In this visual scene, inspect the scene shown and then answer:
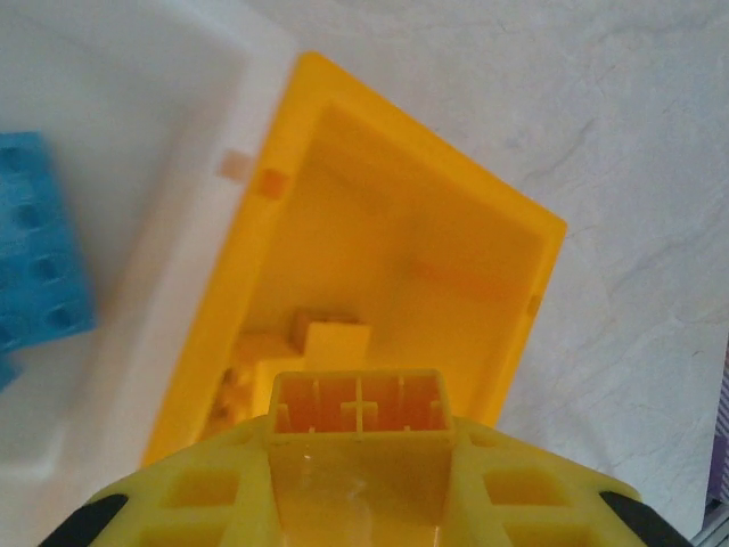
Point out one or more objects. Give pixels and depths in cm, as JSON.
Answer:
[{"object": "open yellow-orange container", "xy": [399, 262], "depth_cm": 22.7}, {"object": "white container", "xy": [138, 137], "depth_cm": 16.0}, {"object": "yellow lego", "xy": [359, 408], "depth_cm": 8.1}, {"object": "blue brick", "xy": [40, 268], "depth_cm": 13.4}]

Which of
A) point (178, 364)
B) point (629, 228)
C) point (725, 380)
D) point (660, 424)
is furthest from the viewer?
point (725, 380)

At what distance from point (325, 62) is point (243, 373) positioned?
0.114 m

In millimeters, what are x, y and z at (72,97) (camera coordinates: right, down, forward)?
(-95, -59, 148)

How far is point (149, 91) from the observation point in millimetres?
159

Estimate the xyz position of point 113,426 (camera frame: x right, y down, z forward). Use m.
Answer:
(-0.092, 0.057, 0.166)

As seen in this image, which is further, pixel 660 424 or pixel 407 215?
pixel 660 424

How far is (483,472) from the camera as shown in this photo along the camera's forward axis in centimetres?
6.8

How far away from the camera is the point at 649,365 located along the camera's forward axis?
0.383 metres

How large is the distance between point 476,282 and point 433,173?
68 millimetres

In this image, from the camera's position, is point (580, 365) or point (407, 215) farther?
point (580, 365)

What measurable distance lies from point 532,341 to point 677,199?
18.5 centimetres

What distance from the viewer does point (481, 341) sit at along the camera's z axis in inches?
7.02

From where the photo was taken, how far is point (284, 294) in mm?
199

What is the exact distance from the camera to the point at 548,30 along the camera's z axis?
0.252 metres

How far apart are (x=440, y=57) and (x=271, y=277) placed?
13.6 cm

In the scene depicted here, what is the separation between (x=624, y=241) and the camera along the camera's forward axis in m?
0.329

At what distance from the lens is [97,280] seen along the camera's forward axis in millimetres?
162
